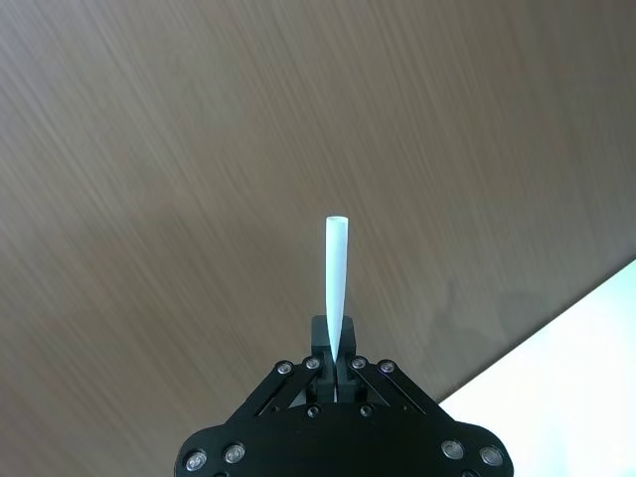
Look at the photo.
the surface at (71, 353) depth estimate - 14 inches.
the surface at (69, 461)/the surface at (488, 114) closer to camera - The surface at (69, 461).
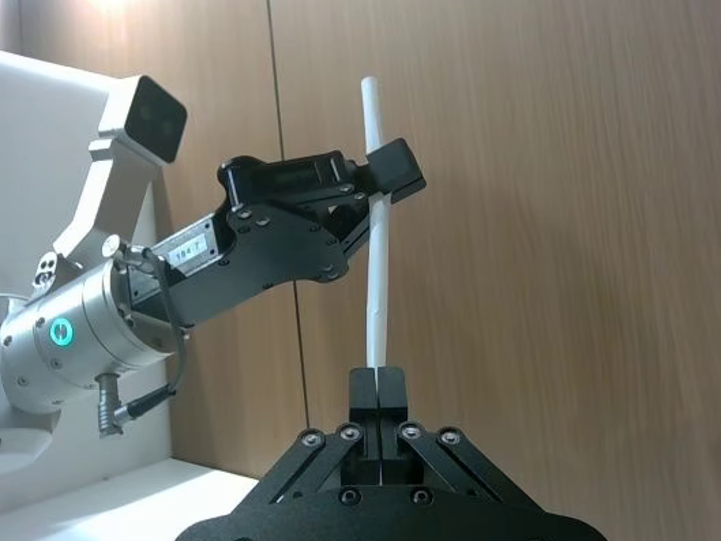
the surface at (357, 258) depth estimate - 26 inches.
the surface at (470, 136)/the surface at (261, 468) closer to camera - The surface at (470, 136).
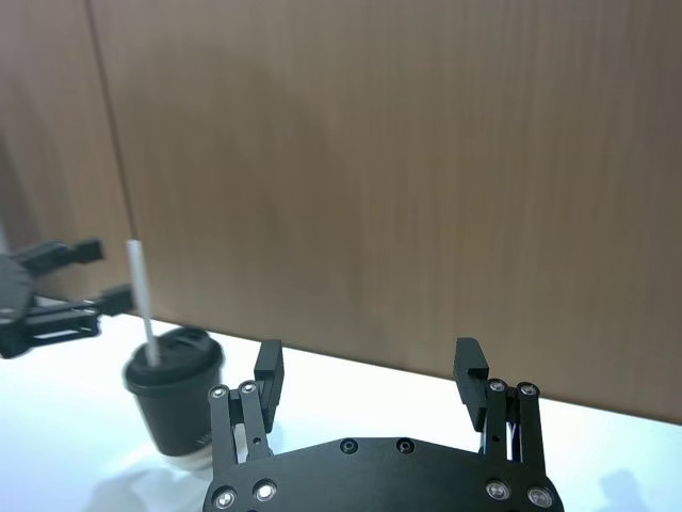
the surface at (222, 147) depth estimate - 22 inches.
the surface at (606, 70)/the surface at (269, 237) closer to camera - The surface at (606, 70).
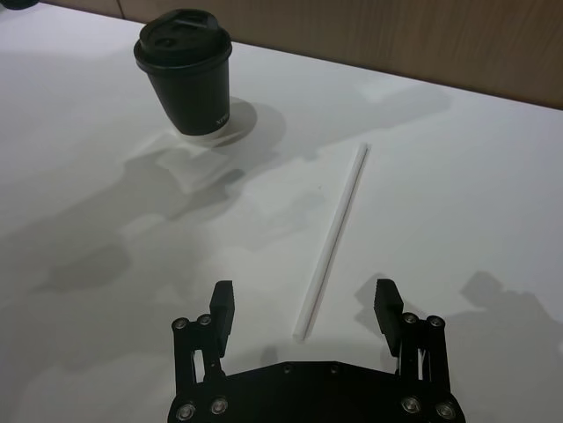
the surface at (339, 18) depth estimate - 17 inches.
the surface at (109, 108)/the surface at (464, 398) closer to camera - The surface at (464, 398).
